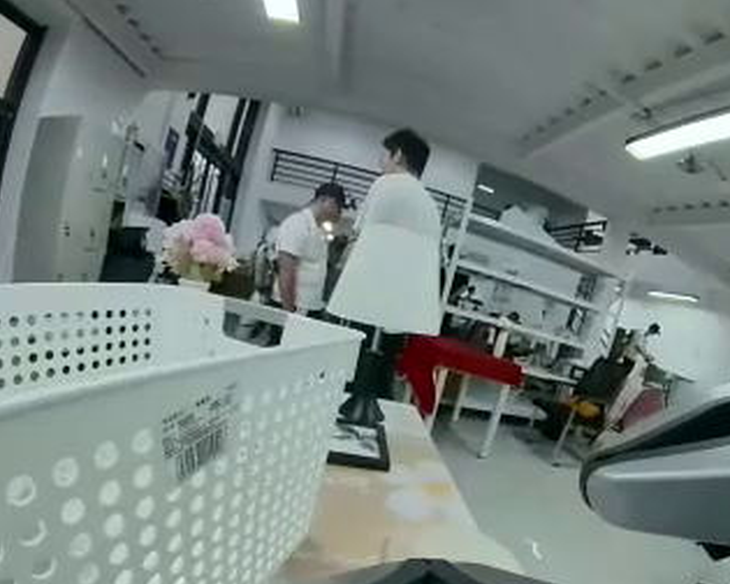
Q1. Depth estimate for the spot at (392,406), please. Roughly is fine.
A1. 77cm

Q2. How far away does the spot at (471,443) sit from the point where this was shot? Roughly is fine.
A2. 263cm

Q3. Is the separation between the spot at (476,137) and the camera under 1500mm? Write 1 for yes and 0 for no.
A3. 0

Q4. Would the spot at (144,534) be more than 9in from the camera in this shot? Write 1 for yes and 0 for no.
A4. 0

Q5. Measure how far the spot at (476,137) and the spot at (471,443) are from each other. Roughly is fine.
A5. 298cm

